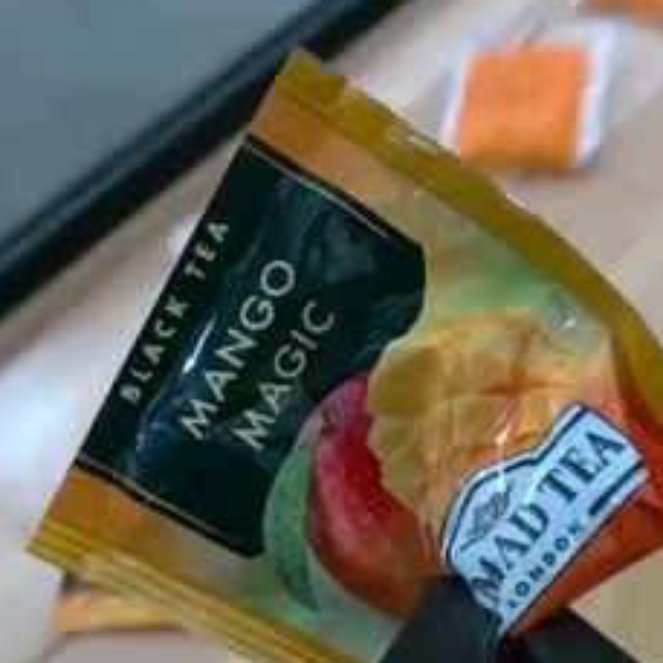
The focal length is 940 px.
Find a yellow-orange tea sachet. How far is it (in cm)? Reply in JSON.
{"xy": [372, 403], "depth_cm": 10.7}
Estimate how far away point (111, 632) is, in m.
0.29
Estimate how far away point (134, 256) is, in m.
0.38
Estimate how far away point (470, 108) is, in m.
0.38
